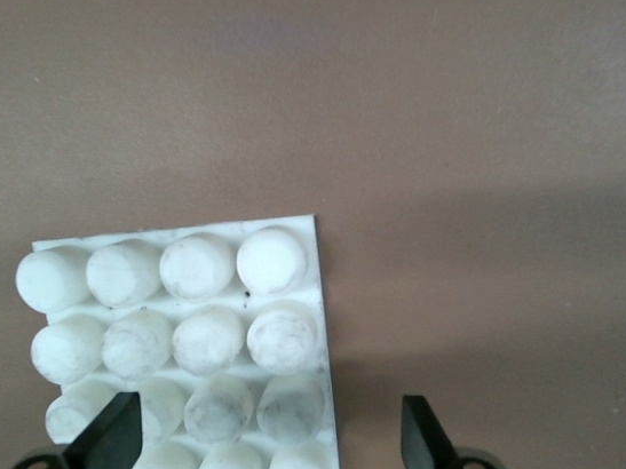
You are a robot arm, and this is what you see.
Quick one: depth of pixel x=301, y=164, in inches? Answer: About 7.2 in.
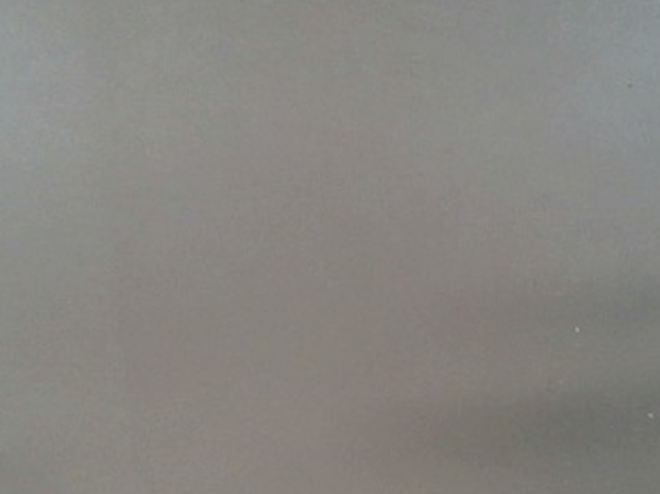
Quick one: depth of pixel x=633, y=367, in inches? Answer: About 21.9 in.
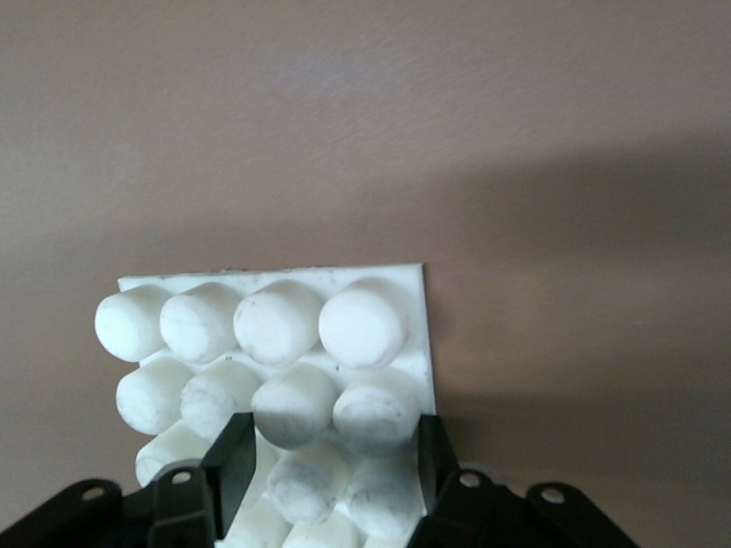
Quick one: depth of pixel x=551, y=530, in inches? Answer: About 3.7 in.
